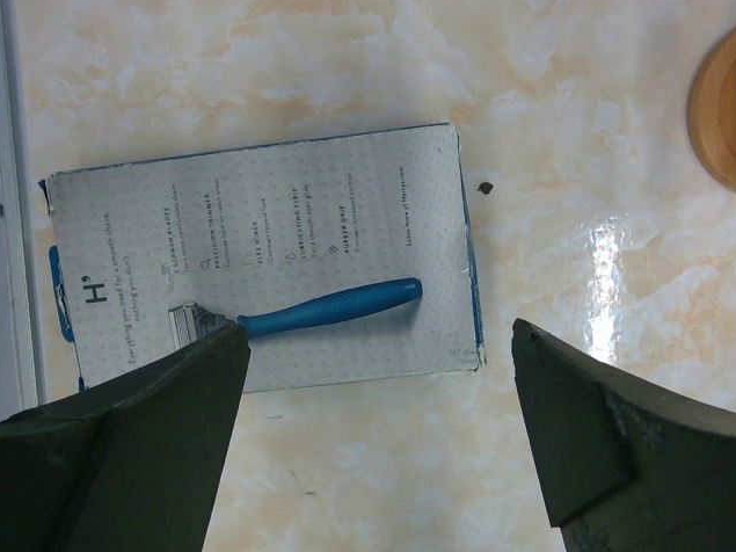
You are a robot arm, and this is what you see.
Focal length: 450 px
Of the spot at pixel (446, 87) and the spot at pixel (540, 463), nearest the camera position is the spot at pixel (540, 463).
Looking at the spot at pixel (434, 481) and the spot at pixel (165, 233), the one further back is the spot at pixel (434, 481).
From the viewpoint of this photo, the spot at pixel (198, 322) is 21 cm away.
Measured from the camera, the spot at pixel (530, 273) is 23 cm away.
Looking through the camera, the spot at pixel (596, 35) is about 22 cm away.
